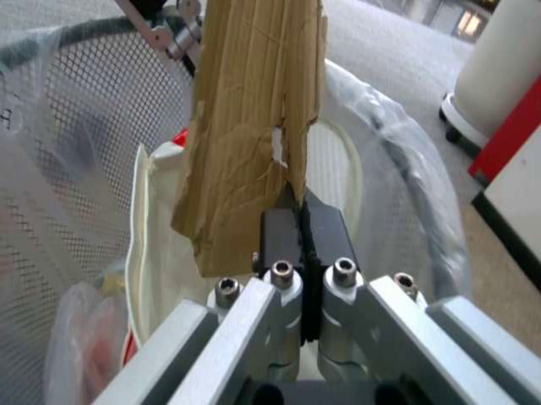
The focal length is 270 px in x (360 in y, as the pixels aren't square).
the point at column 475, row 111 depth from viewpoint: 121.5cm
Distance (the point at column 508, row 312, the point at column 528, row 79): 74.9cm
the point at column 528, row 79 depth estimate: 103.9cm
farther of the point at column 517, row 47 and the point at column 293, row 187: the point at column 517, row 47
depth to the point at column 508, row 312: 73.0cm
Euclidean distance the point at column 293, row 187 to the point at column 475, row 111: 145.5cm
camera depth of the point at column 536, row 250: 83.5cm
